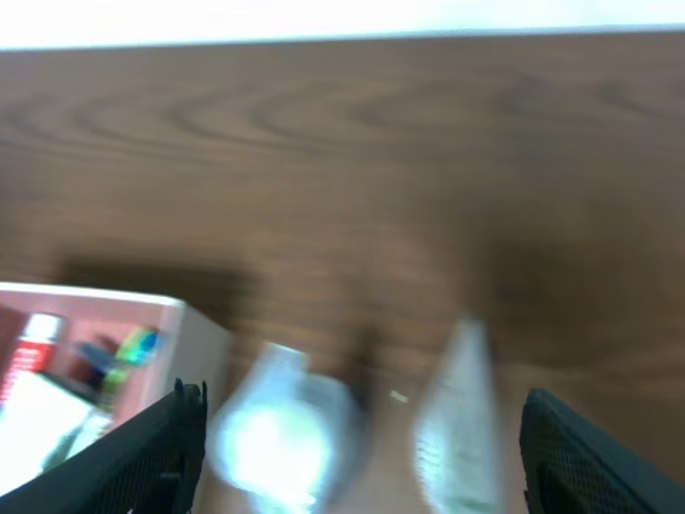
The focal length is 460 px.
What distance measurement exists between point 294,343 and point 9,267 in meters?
0.288

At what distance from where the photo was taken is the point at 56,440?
32.8 cm

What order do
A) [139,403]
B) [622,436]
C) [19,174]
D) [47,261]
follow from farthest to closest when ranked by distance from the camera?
1. [19,174]
2. [47,261]
3. [139,403]
4. [622,436]

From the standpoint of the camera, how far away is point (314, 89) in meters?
0.471

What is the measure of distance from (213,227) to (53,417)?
188 mm

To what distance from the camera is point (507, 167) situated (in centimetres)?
40.0

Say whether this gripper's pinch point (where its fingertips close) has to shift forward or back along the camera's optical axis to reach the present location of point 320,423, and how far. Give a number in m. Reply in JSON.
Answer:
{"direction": "forward", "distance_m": 0.131}

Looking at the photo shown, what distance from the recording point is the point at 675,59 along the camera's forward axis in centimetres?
41.8

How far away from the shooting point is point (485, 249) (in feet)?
1.225

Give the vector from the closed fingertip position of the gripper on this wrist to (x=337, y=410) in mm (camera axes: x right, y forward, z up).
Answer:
(-6, 153, -47)

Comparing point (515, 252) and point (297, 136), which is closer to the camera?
point (515, 252)

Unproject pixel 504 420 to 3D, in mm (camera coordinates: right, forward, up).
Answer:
(114, 321, -115)

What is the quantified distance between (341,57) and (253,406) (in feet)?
1.302

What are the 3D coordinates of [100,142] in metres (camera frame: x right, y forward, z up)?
(-0.250, 0.487, 0.119)

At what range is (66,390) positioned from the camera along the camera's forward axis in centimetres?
34.3

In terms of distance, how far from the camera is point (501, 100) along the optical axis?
1.410ft

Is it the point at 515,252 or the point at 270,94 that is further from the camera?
the point at 270,94

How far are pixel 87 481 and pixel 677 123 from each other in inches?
19.18

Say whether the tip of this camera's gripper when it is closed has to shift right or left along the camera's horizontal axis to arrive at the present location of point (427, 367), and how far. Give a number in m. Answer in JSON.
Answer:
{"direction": "right", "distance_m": 0.060}

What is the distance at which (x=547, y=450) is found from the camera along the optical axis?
77mm

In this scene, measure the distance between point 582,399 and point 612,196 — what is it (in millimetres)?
170

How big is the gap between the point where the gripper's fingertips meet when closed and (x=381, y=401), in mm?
257

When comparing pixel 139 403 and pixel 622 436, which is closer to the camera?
pixel 622 436

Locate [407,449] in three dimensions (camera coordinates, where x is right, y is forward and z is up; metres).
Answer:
(0.046, 0.324, -0.135)

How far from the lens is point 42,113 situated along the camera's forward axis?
518 millimetres

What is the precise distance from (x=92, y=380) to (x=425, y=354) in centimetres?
26.6

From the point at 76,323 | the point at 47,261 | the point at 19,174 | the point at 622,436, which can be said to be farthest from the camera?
the point at 19,174
